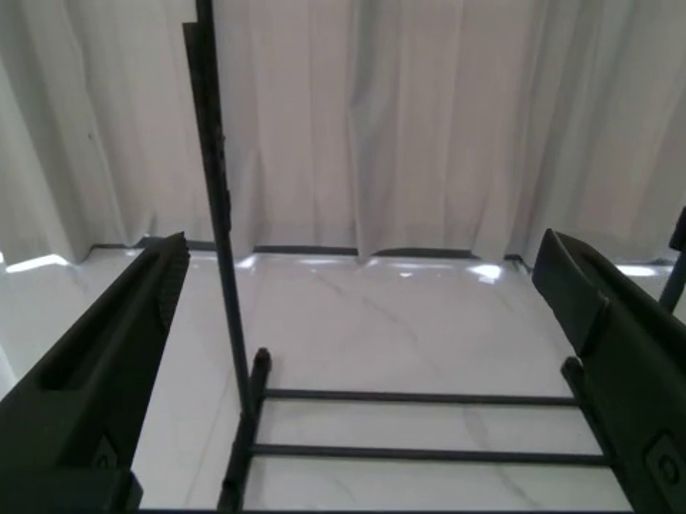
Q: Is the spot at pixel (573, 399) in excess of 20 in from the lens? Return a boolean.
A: true
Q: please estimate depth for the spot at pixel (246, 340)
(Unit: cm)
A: 117.5 cm
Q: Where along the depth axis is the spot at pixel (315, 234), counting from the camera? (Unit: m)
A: 1.514 m
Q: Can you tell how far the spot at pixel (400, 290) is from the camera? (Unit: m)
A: 1.375 m
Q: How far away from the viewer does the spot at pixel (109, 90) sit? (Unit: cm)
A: 129.4 cm
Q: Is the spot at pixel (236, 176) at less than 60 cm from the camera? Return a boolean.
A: false
